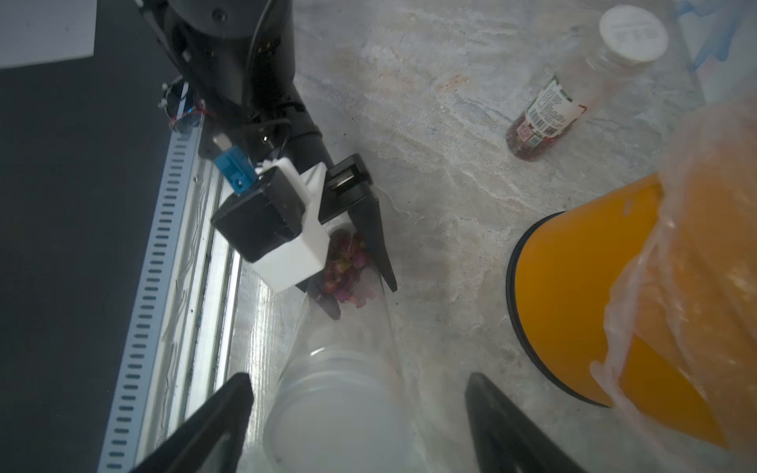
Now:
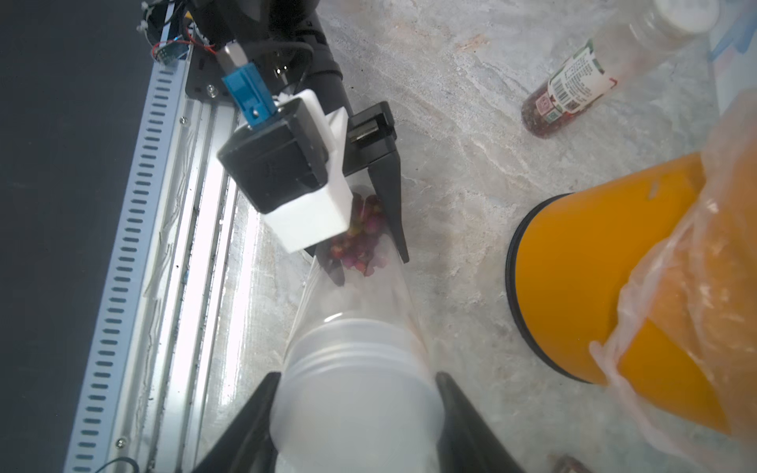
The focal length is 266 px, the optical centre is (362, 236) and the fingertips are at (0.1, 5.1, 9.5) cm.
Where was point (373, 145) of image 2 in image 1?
[350, 191]
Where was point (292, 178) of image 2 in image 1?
[271, 231]
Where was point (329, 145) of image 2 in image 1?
[305, 199]
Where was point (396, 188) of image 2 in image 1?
[376, 225]
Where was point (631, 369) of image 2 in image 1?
[633, 389]
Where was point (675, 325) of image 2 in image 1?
[661, 341]
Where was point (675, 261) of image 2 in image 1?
[649, 277]
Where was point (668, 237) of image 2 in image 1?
[639, 254]
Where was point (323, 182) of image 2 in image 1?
[297, 232]
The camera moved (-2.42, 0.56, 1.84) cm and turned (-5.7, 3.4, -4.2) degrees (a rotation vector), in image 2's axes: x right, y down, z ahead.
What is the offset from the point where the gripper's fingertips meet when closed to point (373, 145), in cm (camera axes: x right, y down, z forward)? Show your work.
In image 1: (350, 191)
Lens distortion: small
With the camera's turn undone = (350, 191) rotated by (5.7, -3.4, 4.2) degrees = (338, 162)
Shift in x = 338 − 373 = -35 px
Pixels from centre = 338 − 362 = -24 px
Depth = (focal length × move right − pixels from centre × move ahead) ÷ shift = (266 × (-2.42) − (-24) × 1.84) ÷ (-35) = (-643.72 − (-44.16)) ÷ (-35) = -599.56 ÷ (-35) = 17.1 cm
Right of the camera ≈ 0.7 cm
Down from the camera ≈ -5.5 cm
From the fingertips = (right, down, depth) − fingertips = (0.7, -5.5, 17.1) − (0.1, 5.1, 9.5) = (0.6, -10.6, 7.6) cm
If I closed now, would that point be between the fingertips? no
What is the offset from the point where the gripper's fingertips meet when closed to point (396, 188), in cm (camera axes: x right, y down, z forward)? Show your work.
In image 1: (376, 225)
Lens distortion: small
With the camera's turn undone = (376, 225) rotated by (5.7, -3.4, 4.2) degrees = (362, 199)
Shift in x = 362 − 396 = -34 px
Pixels from centre = 362 − 362 = 0 px
Depth = (focal length × move right − pixels from centre × move ahead) ÷ shift = (266 × (-2.42) − 0 × 1.84) ÷ (-34) = (-643.72 − 0) ÷ (-34) = -643.72 ÷ (-34) = 18.9 cm
Right of the camera ≈ 2.4 cm
Down from the camera ≈ -3.2 cm
From the fingertips = (right, down, depth) − fingertips = (2.4, -3.2, 18.9) − (0.1, 5.1, 9.5) = (2.3, -8.3, 9.4) cm
If I closed now, would that point be between the fingertips? no
